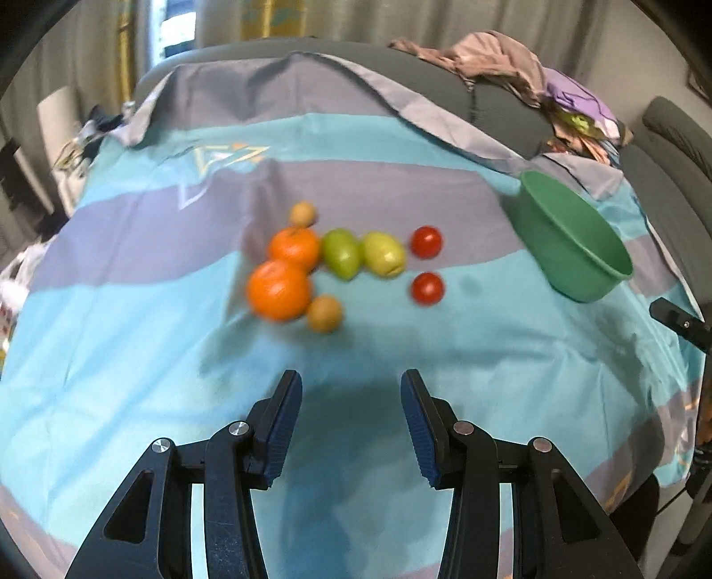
How far should the jaws open to grab the green fruit at column 384, row 254? Round it.
0.03 m
Could you estimate how far the green bowl at column 574, row 246 is from the camera? Round it.
0.21 m
Quick one: is the small tan-yellow round fruit at column 325, row 314 under 0.048 m wide?
Yes
Of the small tan-yellow round fruit at column 325, row 314 and the green fruit at column 384, row 254, which lies nearer to the camera?
The small tan-yellow round fruit
Measure the straight-line distance from the small tan-yellow round fruit at column 325, row 314 to the green fruit at column 384, row 254. Round it.
0.07 m
